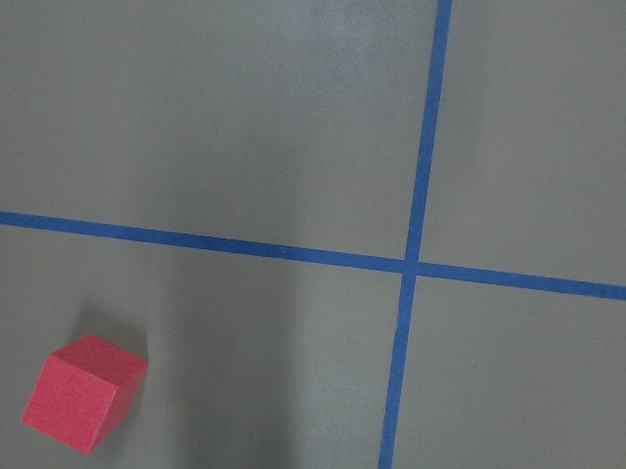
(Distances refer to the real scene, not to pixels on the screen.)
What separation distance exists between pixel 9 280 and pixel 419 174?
320mm

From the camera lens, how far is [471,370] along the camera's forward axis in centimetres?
32.9

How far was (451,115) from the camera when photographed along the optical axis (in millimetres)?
321

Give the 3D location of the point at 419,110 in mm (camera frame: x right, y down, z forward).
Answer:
(75, -87, 322)

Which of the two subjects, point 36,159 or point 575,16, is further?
point 36,159

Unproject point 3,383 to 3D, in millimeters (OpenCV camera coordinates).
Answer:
(-242, 118, 350)

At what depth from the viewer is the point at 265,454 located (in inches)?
13.43

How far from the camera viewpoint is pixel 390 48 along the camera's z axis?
0.321m

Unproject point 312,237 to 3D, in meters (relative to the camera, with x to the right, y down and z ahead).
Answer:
(0.000, 0.004, 0.331)

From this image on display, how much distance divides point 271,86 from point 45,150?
177mm

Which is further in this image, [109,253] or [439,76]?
[109,253]

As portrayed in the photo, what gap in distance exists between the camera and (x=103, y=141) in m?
0.336

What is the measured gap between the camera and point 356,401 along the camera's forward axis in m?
0.335

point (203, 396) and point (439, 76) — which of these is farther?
point (203, 396)

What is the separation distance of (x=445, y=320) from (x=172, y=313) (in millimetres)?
202

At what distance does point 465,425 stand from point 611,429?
0.345 ft

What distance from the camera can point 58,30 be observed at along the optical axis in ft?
1.096

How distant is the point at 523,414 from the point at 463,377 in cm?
5.2

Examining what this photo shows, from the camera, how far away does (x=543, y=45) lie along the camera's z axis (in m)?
0.314

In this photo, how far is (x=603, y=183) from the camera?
0.317m

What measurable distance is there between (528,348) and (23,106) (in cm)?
41.4
